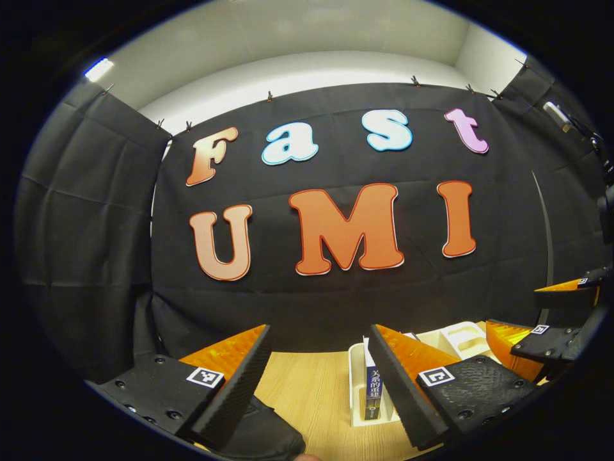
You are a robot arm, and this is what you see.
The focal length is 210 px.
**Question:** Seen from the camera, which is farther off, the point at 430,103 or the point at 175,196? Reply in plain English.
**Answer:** Probably the point at 175,196.

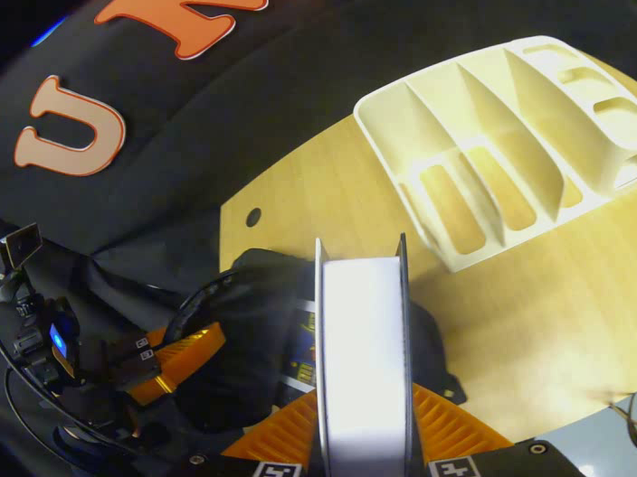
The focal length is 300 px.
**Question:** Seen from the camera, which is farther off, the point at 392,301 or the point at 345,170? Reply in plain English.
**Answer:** Probably the point at 345,170.

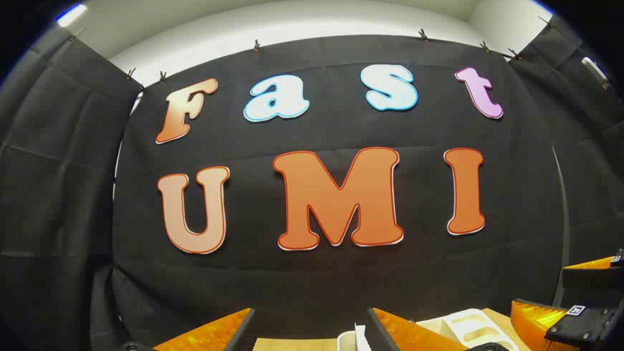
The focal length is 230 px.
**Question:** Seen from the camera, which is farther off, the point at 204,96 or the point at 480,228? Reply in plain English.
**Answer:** Probably the point at 204,96.

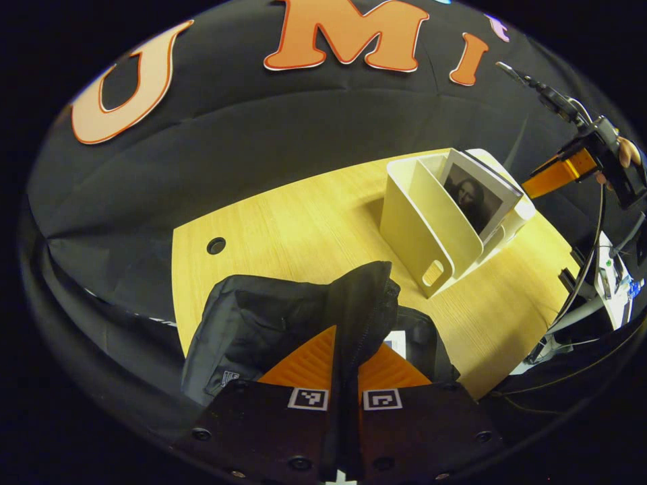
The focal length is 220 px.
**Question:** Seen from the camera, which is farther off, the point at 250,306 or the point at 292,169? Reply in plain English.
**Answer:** Probably the point at 292,169.

